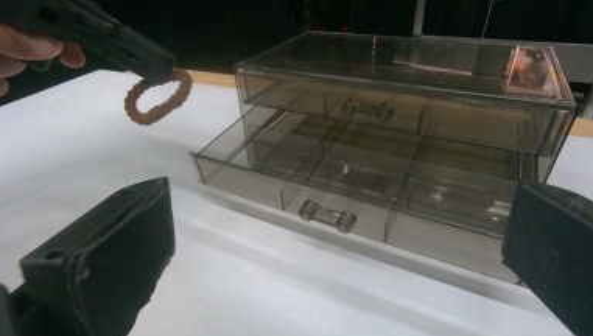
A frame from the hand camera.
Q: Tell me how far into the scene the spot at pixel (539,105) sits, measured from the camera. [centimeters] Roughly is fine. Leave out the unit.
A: 19
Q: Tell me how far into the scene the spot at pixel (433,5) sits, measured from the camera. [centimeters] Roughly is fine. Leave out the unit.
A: 171
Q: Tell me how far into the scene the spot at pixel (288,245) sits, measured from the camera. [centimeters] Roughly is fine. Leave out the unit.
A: 25
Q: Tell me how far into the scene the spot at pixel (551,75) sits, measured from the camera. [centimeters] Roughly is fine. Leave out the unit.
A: 22
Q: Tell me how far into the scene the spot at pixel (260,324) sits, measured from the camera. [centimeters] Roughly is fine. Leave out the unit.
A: 20
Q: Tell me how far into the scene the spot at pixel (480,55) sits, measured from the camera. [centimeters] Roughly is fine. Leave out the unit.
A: 30
